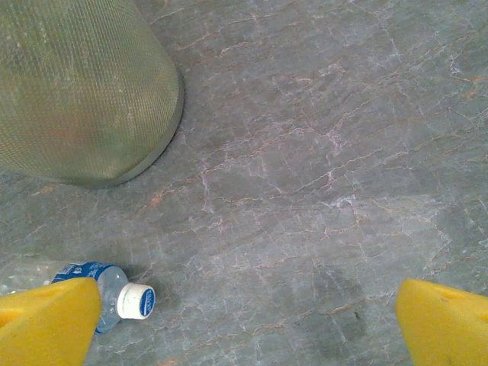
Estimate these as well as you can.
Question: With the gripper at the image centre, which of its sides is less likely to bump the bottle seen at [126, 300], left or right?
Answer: right

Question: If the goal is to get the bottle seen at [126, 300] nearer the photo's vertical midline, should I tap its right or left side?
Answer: left

